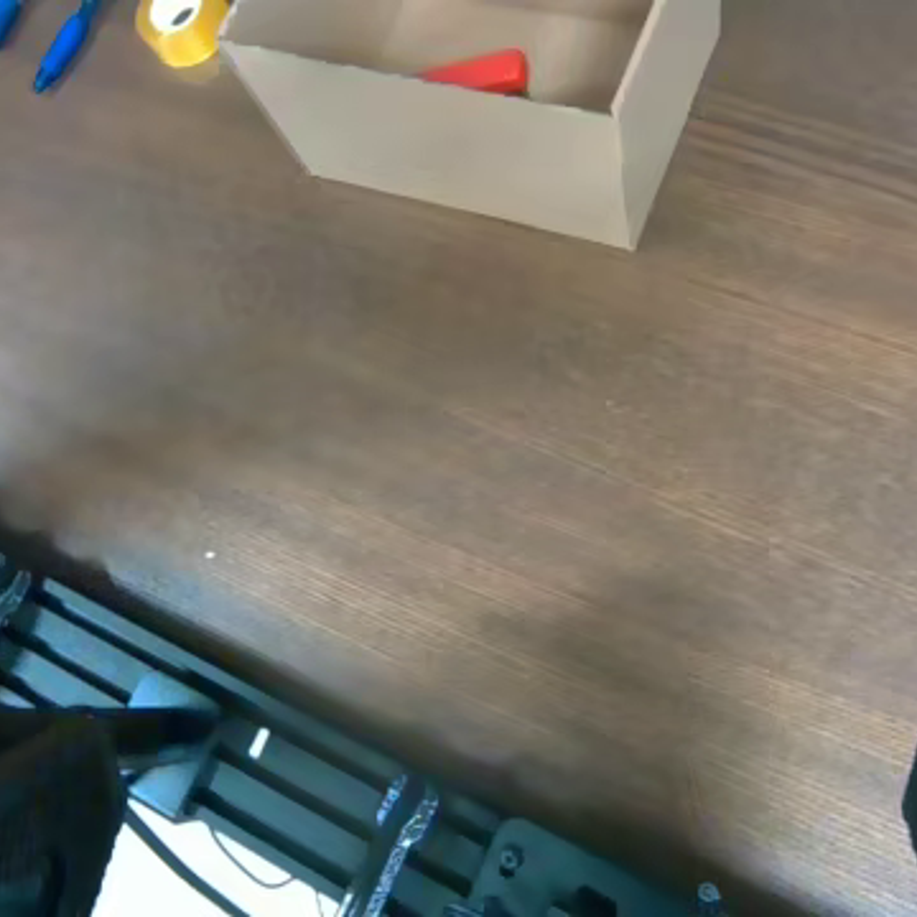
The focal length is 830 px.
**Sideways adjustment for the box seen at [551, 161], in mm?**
Right 13 mm.

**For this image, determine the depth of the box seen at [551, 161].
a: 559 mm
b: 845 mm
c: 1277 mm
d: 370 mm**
d

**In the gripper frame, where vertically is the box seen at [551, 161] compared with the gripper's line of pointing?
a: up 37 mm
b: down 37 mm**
a

